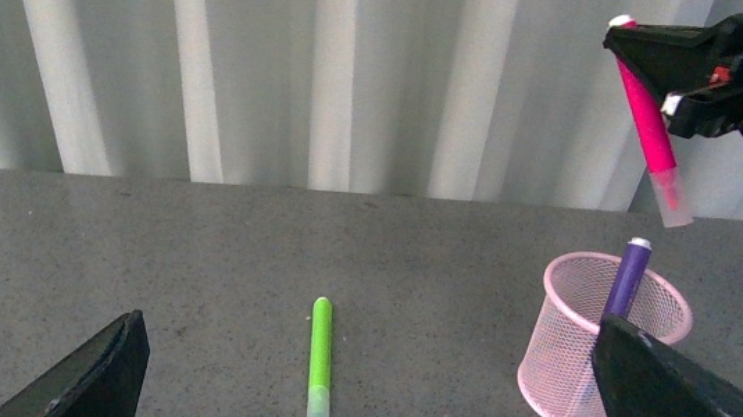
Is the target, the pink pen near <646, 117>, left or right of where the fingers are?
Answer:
right
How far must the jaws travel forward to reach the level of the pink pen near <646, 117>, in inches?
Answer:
9.2
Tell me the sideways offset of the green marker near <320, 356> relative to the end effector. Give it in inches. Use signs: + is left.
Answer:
+0.2
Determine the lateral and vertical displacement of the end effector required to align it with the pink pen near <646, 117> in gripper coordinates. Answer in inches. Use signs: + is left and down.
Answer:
(-7.4, +1.6)
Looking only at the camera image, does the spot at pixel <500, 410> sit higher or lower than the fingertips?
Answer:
lower
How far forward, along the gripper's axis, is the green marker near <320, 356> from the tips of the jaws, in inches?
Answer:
9.4
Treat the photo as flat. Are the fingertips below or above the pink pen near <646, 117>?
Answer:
below
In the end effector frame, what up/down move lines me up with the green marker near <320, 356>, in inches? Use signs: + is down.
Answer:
+9.3
